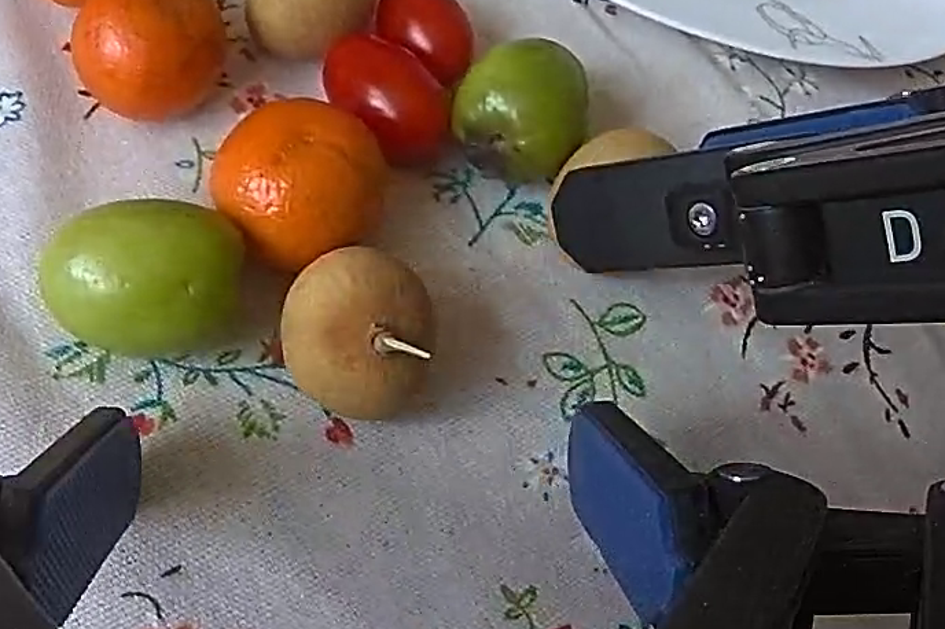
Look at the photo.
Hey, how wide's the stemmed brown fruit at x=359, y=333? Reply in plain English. Just about 2.6 cm.
